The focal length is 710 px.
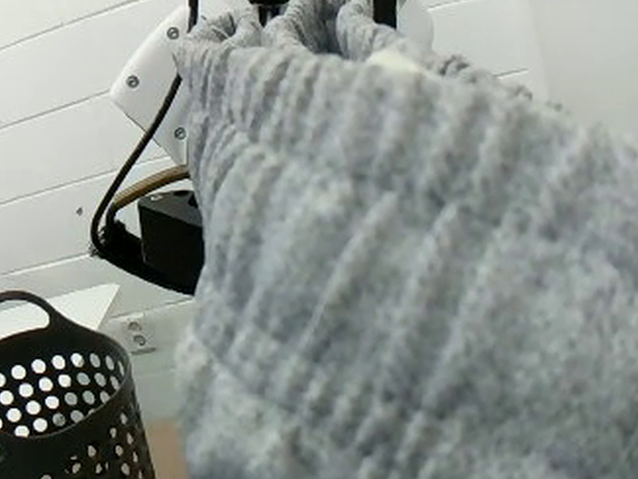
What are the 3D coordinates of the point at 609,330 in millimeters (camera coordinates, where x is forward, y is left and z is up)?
(63, -28, -8)

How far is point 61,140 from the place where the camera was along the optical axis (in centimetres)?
162.3

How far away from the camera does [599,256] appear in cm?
6.5

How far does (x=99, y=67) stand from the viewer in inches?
62.33

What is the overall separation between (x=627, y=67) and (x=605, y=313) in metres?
1.79

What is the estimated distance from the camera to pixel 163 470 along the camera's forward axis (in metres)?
0.73

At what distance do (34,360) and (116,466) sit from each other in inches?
8.00

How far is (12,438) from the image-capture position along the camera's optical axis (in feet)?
2.04

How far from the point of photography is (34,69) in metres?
1.57

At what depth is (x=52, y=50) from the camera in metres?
1.56

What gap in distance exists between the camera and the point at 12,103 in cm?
159.0

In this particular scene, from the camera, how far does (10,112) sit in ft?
5.24

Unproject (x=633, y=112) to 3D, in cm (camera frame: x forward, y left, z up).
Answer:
(166.5, -79.9, 32.5)

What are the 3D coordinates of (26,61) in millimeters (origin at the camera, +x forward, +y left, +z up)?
(1565, 687, 438)

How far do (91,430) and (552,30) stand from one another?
1.47m
